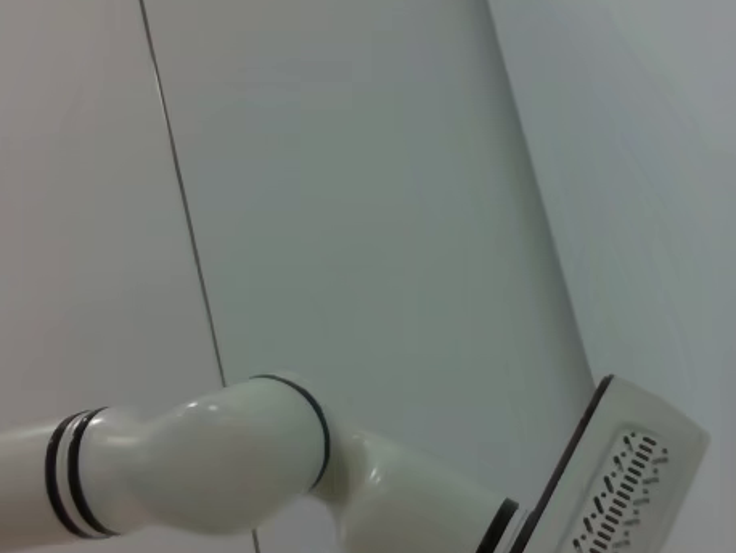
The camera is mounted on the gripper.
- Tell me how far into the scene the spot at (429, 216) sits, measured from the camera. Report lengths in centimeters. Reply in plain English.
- The camera's distance to the spot at (429, 216) comes out to 106.4 centimeters.
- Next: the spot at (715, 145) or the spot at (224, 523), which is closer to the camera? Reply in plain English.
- Out of the spot at (715, 145) and the spot at (224, 523), closest to the camera is the spot at (224, 523).
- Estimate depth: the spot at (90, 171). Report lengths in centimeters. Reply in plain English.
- The distance from the camera to the spot at (90, 171) is 98.5 centimeters.
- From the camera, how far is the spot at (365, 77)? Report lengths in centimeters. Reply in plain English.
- The distance between the lens and the spot at (365, 77) is 107.6 centimeters.
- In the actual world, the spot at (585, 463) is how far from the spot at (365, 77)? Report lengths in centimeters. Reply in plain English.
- The 3D distance between the spot at (585, 463) and the spot at (365, 77) comes to 71.3 centimeters.
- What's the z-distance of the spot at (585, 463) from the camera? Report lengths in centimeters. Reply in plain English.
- The range from the camera to the spot at (585, 463) is 43.9 centimeters.
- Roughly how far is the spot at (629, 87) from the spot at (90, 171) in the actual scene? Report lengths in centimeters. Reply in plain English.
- The vector from the spot at (629, 87) to the spot at (90, 171) has a length of 52.9 centimeters.
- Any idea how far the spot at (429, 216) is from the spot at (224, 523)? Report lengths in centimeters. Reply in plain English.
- The vector from the spot at (429, 216) to the spot at (224, 523) has a length of 65.7 centimeters.
